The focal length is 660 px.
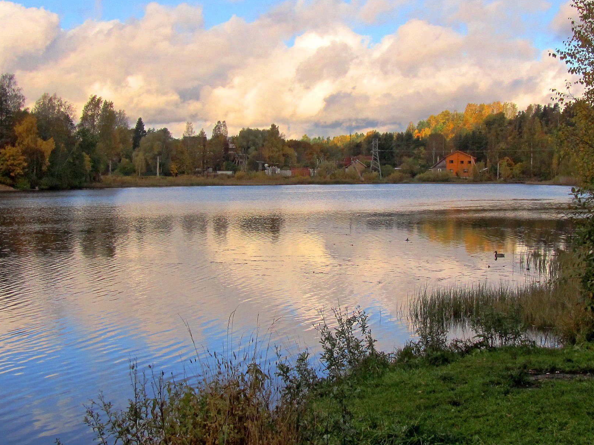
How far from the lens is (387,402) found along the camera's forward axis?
8.08 meters

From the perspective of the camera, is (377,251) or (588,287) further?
(377,251)

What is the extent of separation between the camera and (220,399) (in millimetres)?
6230

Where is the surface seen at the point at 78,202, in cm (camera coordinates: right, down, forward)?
(-2297, -209, 6916)

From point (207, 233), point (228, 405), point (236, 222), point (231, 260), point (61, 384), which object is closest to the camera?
point (228, 405)

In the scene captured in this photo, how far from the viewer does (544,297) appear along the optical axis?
15.7 metres

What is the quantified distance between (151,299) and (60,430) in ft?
31.1

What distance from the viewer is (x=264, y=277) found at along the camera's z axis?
869 inches

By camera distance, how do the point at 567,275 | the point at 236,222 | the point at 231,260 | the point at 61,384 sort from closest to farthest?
the point at 61,384
the point at 567,275
the point at 231,260
the point at 236,222

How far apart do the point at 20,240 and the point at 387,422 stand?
29.9m

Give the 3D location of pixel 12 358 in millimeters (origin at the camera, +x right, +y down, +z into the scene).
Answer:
(-5419, 2585, 12624)

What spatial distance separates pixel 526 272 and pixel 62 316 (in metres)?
15.3

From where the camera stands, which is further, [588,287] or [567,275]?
[567,275]

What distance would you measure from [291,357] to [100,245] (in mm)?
21441

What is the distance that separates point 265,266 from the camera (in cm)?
2459

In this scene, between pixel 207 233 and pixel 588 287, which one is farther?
pixel 207 233

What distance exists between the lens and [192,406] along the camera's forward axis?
609 centimetres

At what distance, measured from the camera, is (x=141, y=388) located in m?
9.70

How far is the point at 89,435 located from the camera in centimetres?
868

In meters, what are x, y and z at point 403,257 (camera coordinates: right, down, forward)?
(4.37, 1.45, 27.04)

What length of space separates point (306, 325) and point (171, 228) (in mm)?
26493

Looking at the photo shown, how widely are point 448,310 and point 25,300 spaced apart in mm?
11357

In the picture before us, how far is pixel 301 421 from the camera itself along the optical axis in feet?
20.8
